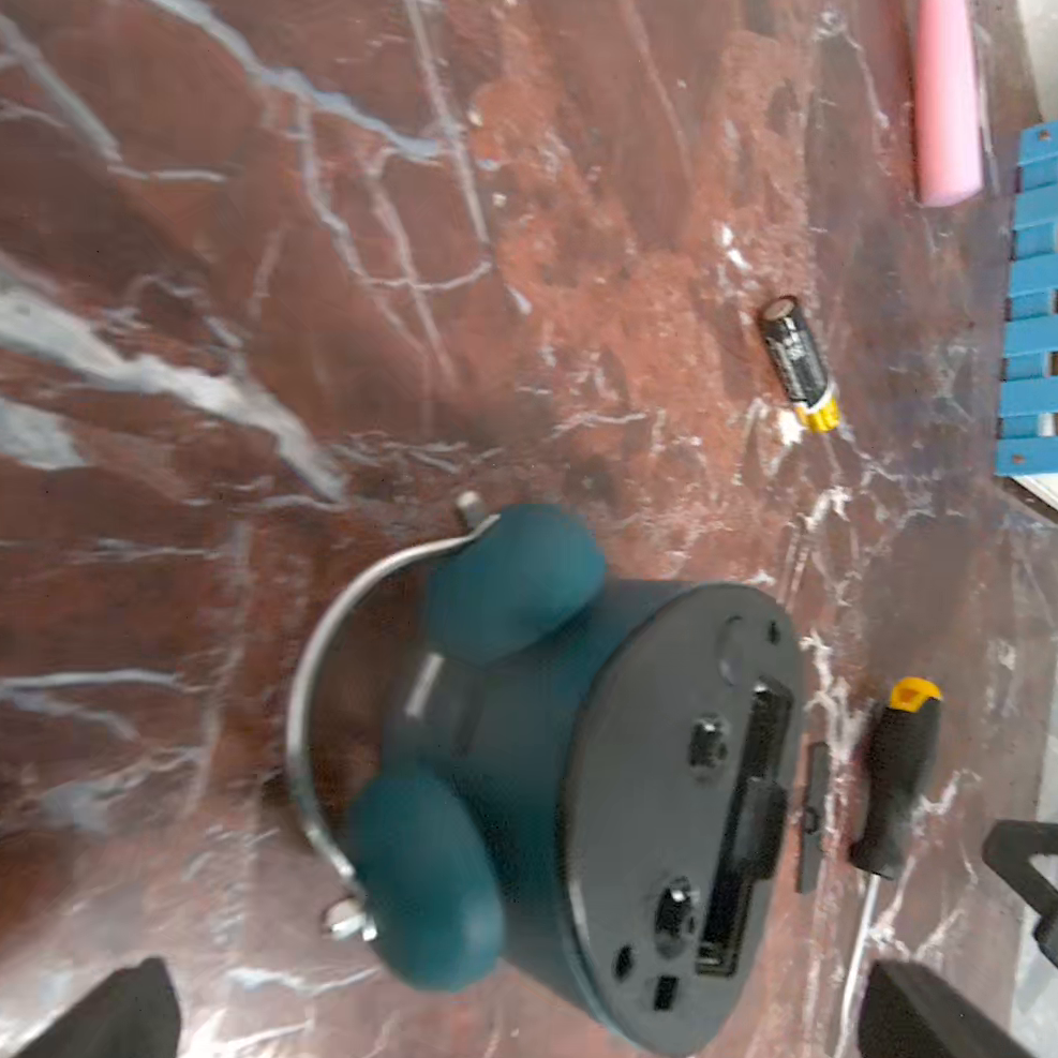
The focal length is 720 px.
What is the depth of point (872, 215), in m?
0.311
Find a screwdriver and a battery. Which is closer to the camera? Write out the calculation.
Screwdriver: pixel (908, 729), depth ~ 32.9 cm
Battery: pixel (787, 337), depth ~ 24.2 cm
Depths: 24.2 < 32.9
Closer to the camera: battery
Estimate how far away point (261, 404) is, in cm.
12.8
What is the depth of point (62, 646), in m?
0.109
